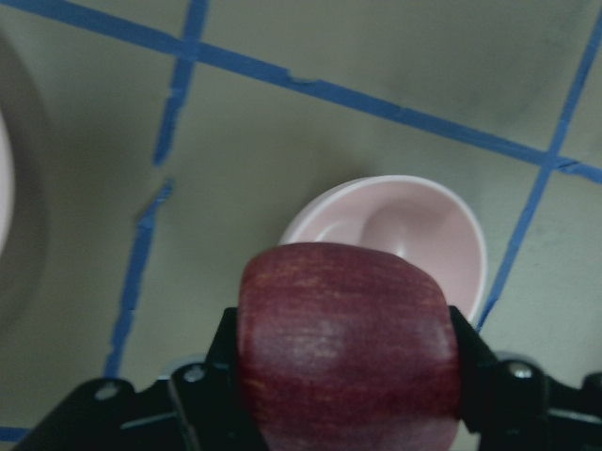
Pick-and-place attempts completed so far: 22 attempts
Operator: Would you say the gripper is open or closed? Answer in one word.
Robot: Open
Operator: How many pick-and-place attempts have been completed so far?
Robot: 22 attempts
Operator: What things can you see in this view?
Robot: A dark red object, a pinkish-white bowl, a pale rounded item at the left edge, blue tape lines and black gripper fingers
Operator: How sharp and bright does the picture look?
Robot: Slightly blurry and rather dim
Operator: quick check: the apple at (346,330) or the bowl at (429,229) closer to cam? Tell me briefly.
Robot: That would be the apple.
